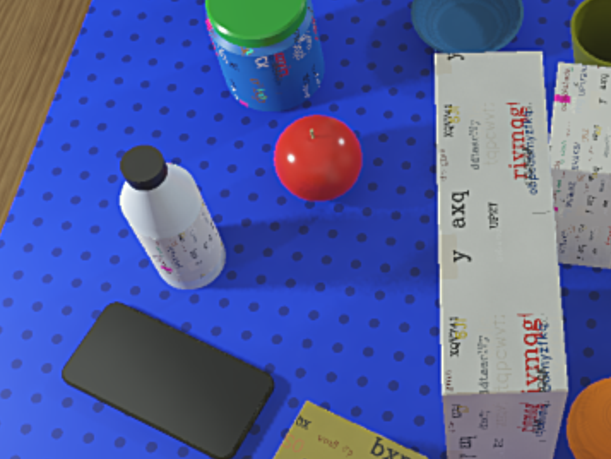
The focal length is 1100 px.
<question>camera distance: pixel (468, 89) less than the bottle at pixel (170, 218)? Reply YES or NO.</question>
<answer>YES.</answer>
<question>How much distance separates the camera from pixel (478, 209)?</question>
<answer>54.7 cm.</answer>
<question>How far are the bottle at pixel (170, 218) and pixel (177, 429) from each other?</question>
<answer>16.0 cm.</answer>
